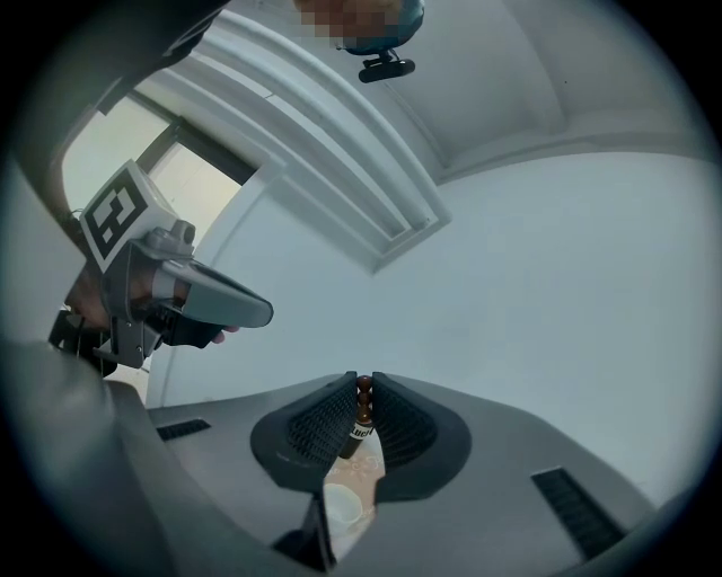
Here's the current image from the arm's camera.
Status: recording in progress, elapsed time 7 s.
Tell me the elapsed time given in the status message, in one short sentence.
The elapsed time is 7 s.
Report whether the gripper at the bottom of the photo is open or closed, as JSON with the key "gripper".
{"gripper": "closed"}
How far do you reckon the spot at (371, 178) is from the spot at pixel (363, 413)?
It comes to 1.229 m.
So how far away from us is the spot at pixel (363, 413) in this picture?
Roughly 0.096 m from the viewpoint.
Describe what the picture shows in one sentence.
A fisheye view of a white-walled room shows a gripper with black textured fingers around a brown object at the bottom, a second handheld device with a black-and-white marker on the left, and a partly visible person with a blurred face at the top.
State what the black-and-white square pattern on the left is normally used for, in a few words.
Visual tracking by a camera
